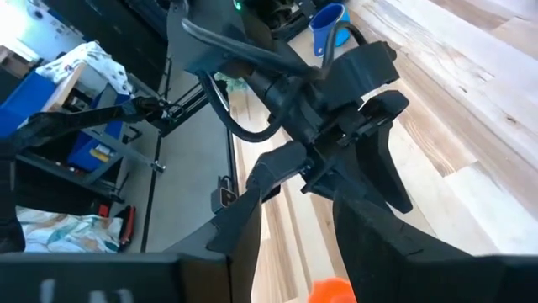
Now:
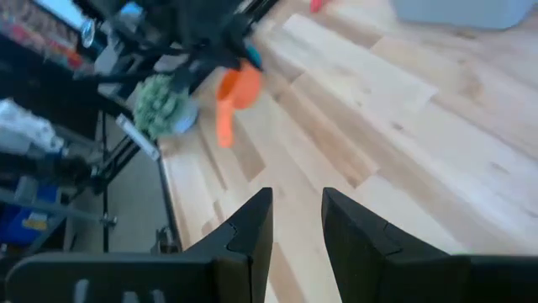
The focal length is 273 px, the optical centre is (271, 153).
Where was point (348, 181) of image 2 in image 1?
[436, 167]
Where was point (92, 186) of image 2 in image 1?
[160, 128]
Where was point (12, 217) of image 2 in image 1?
[82, 144]
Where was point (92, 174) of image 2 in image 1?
[163, 116]
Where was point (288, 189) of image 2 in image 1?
hidden
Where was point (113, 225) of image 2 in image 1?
[161, 171]
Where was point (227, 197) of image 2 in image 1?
hidden
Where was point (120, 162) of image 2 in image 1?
[189, 111]
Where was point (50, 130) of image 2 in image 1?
[124, 74]
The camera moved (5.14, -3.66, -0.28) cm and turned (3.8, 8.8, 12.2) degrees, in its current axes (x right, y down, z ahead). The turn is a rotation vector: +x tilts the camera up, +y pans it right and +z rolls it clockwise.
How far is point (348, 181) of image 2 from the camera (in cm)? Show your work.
Same point in image 1: (436, 167)
Lens distortion: small
With the camera's turn undone = (436, 167) rotated by (-3.8, -8.8, -12.2) degrees = (385, 155)
Parallax in x = 385 - 348 = 37 px
Pixels from centre = 385 - 271 = 114 px
Depth = (focal length * move right - pixels from centre * move ahead) / parallax = (273 * 5.14 - 114 * (-0.28)) / 37 = (1403.22 - (-31.92)) / 37 = 1435.14 / 37 = 38.8 cm
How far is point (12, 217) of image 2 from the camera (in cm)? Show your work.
Same point in image 1: (82, 144)
Lens distortion: small
With the camera's turn undone = (82, 144) rotated by (-3.8, -8.8, -12.2) degrees = (16, 213)
Parallax in x = 16 - 12 = 4 px, too small to triangulate
Estimated depth: about 256.9 cm
